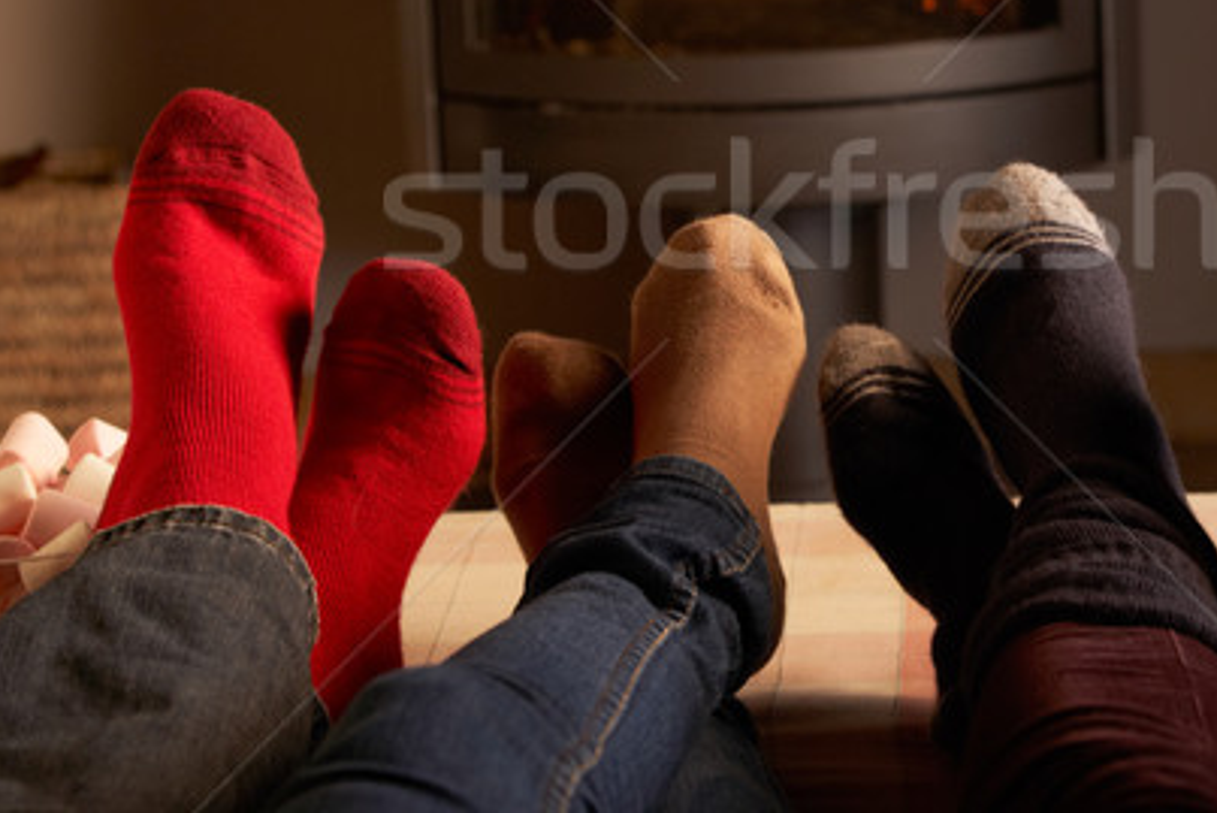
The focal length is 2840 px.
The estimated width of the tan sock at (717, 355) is 0.08 m.
